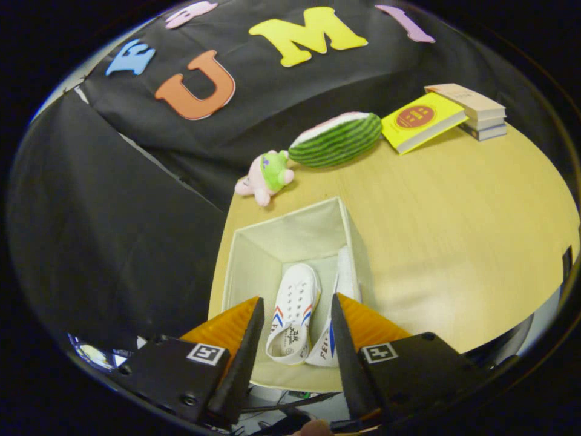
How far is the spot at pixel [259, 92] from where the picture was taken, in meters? 0.605 m.
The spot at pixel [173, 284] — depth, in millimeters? 795 mm.
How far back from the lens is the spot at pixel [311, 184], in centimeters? 58.0 cm.
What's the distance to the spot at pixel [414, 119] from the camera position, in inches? 16.5 in.
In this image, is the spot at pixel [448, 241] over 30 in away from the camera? No.
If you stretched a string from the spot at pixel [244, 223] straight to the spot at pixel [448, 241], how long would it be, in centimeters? 56.9 cm.
